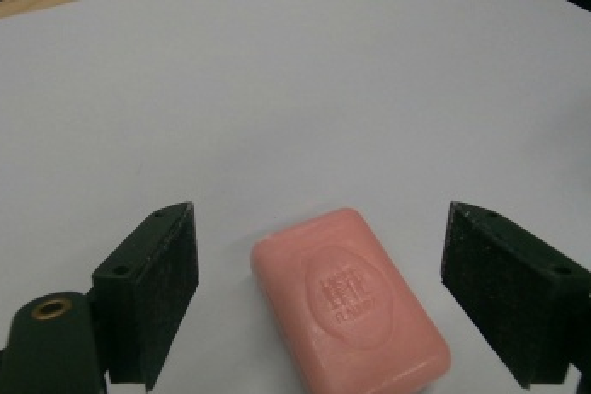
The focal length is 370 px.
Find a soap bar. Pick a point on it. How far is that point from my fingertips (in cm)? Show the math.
Where the fingertips would meet: at (312, 229), depth ≈ 11.4 cm
Soap bar: at (365, 341), depth ≈ 13.2 cm
Forward = object depth - fingertip depth = 13.2 - 11.4 = 1.8 cm
Right of the fingertips ≈ 2.0 cm
Down from the fingertips ≈ 4.1 cm
Total distance = sqrt(forward^2 + right^2 + down^2) = sqrt(1.8^2 + 2.0^2 + 4.1^2) = 4.9 cm
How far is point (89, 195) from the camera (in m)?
0.20
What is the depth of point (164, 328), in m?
0.08
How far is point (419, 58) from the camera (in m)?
0.28
